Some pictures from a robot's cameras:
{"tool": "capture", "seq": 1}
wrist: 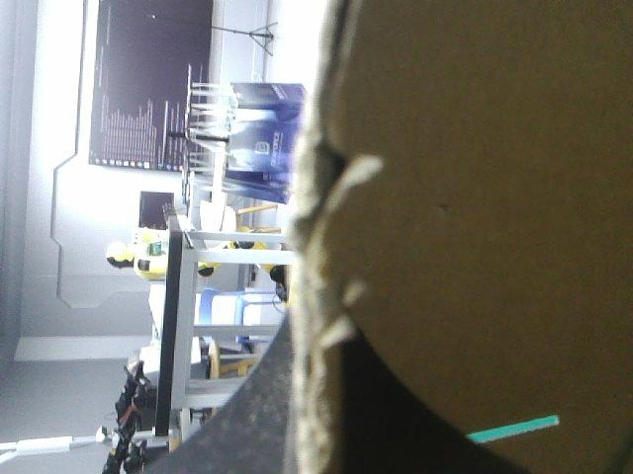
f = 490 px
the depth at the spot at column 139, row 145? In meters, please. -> The spot at column 139, row 145 is at a depth of 6.42 m.
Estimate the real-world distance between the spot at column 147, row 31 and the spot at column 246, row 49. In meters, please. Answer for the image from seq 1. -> As the crow flies, the spot at column 147, row 31 to the spot at column 246, row 49 is 1.22 m.
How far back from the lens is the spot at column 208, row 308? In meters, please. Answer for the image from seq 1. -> In camera coordinates, the spot at column 208, row 308 has a depth of 4.88 m.
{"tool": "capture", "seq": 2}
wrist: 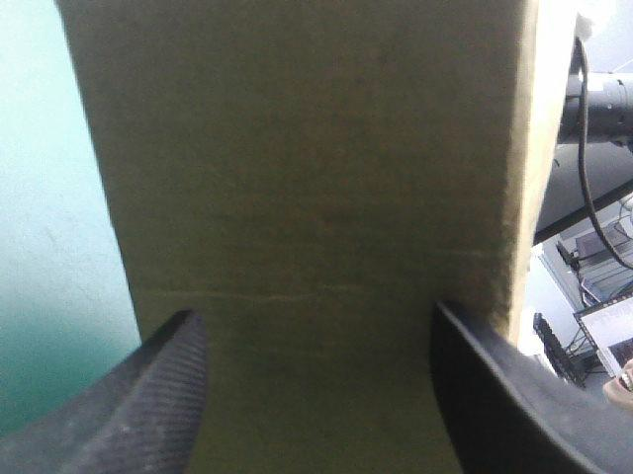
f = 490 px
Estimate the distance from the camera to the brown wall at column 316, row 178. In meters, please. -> The brown wall at column 316, row 178 appears at a camera distance of 0.11 m.
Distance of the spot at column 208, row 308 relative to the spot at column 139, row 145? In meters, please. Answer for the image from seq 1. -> Taking depth into account, the spot at column 139, row 145 and the spot at column 208, row 308 are 2.69 m apart.
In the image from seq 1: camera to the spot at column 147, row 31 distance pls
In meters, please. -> Measured from the camera, the spot at column 147, row 31 is 6.09 m away.
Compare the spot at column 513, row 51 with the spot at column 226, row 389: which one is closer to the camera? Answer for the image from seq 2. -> Of the spot at column 513, row 51 and the spot at column 226, row 389, the camera is closer to the spot at column 513, row 51.
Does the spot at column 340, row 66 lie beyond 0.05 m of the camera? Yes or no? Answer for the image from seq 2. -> Yes.
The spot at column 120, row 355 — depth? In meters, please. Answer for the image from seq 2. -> Looking through the camera, the spot at column 120, row 355 is about 0.38 m away.
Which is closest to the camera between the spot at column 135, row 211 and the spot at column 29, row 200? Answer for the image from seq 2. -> Between the spot at column 135, row 211 and the spot at column 29, row 200, the one that comes first in depth is the spot at column 135, row 211.
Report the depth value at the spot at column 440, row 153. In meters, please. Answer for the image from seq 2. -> In camera coordinates, the spot at column 440, row 153 has a depth of 0.11 m.
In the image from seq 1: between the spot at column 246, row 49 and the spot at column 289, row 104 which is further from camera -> Between the spot at column 246, row 49 and the spot at column 289, row 104, the more distant from the lens is the spot at column 246, row 49.
